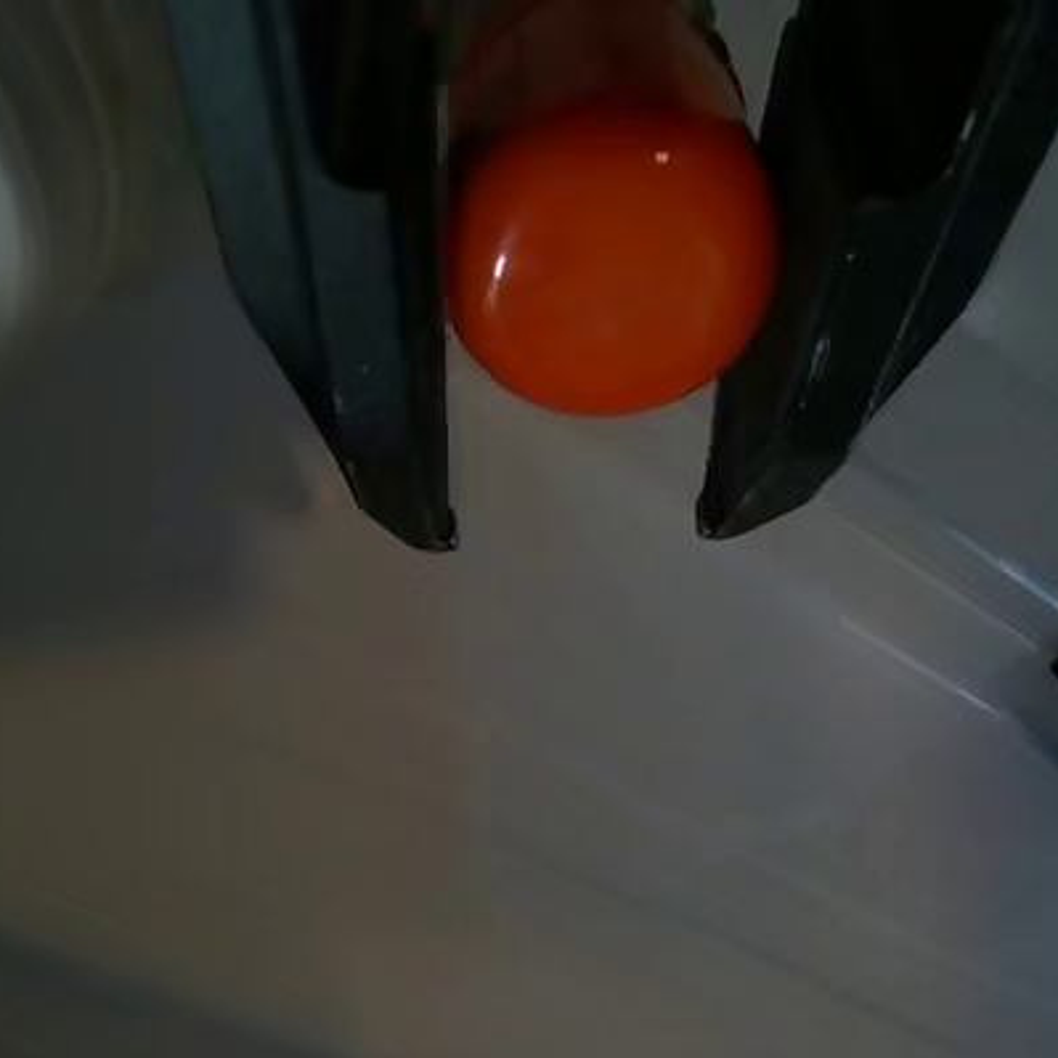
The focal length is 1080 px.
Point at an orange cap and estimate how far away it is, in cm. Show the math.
Position in the image: (616, 224)
Edge pixels: (598, 413), (629, 102)
Apparent size = sqrt((629 - 598)^2 + (413 - 102)^2) = 313 px
True size: about 2.1 cm
Distance = focal length * true size / apparent size = 1080 * 2.1 / 313 = 7.2 cm
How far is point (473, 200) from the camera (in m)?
0.075
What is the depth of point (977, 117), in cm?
6.3
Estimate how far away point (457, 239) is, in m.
0.077
